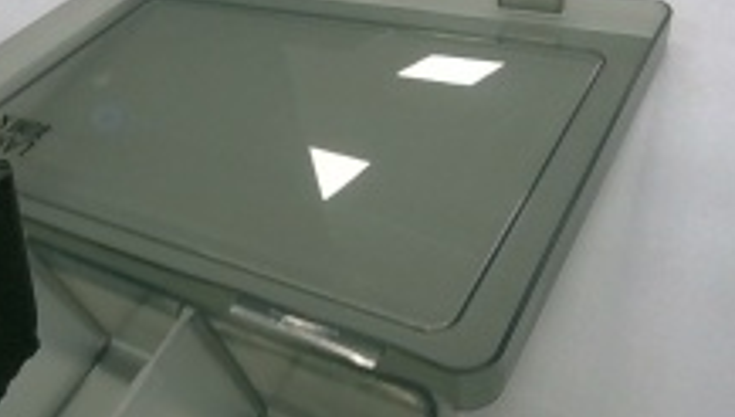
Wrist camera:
Prompt: What is the distance between the camera and the lid at 286,150?
Response: 21.4 centimeters

Prompt: Which of these is closer to the viewer: point 337,52 or point 591,188?
Response: point 591,188

Prompt: What's the range from the camera to the cover at 489,174?
Response: 19.1 centimeters

Prompt: Give me the range from the camera to point 611,344.
Response: 15.5 centimeters

Prompt: How far from the camera would you say point 668,347 is?
Response: 15.2 centimeters

Prompt: Estimate how far from the lens point 218,96 is.
Response: 23.7 centimeters

Prompt: Which of these two is further from the camera: point 286,191, point 516,374?
Response: point 286,191

Prompt: Estimate the distance that separates the lid at 286,150 and the cover at 489,174.
Response: 6.0 centimeters

